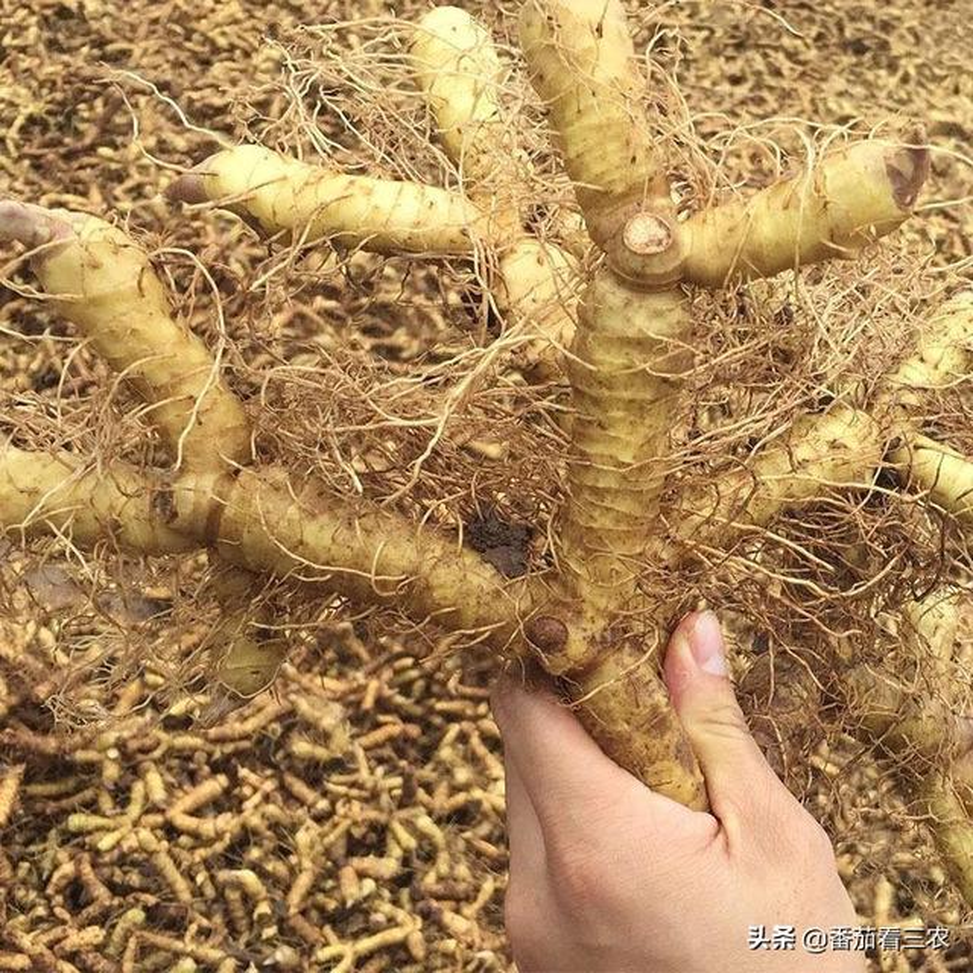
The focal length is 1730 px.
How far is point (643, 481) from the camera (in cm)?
52.0
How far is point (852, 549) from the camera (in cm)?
59.4
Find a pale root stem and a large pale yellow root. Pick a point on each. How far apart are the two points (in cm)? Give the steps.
Pale root stem: pixel (619, 529), depth ≈ 53.0 cm
Large pale yellow root: pixel (497, 180), depth ≈ 56.3 cm
Offset in the image plane ≈ 11.9 cm
Depth offset = 56.3 − 53.0 = 3.3 cm
Straight-line distance = √(offset in the image plane² + depth offset²) = √(11.9² + 3.3²) = 12.3 cm
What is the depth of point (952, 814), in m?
0.655
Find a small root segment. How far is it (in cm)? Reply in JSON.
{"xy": [332, 204], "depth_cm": 53.2}
